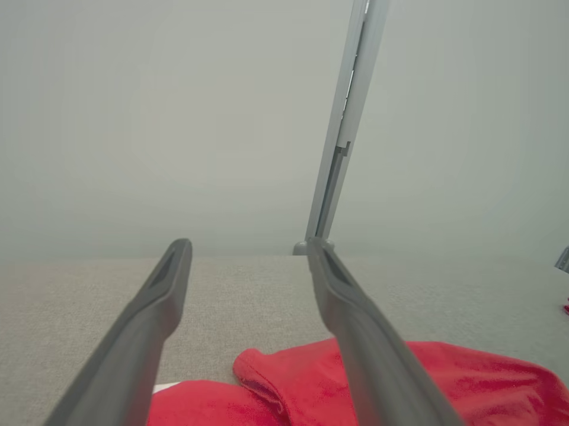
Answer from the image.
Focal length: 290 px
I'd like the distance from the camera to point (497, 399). Approximately 20.2 cm
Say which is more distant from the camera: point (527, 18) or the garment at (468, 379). Point (527, 18)
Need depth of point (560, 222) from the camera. Approximately 100.7 cm
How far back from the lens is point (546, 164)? Approximately 88.5 cm
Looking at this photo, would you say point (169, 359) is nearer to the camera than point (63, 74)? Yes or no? Yes
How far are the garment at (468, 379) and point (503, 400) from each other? Approximately 2.3 cm
